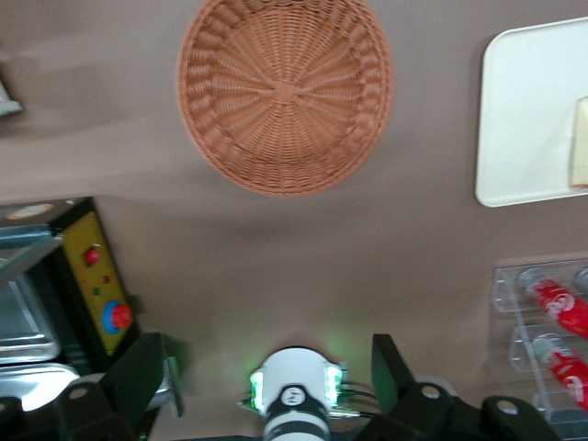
camera-to-surface at column 289, row 325 minus camera-to-surface at column 158, row 215 in cm? The surface at column 289, row 325 is farther by 9.9 cm.
For the surface at column 314, row 300 and the surface at column 73, row 310, whose distance to the camera is larger? The surface at column 314, row 300.
What depth does the camera see the surface at column 146, row 74 at in cm? It's 52.2 cm away.
What is the Euclidean distance between the surface at column 250, row 53 and the surface at column 73, row 310 in cm? Looks like 46.5 cm.
In this image, is the surface at column 250, row 53 over 90 cm away from the camera? Reply YES or NO. NO.
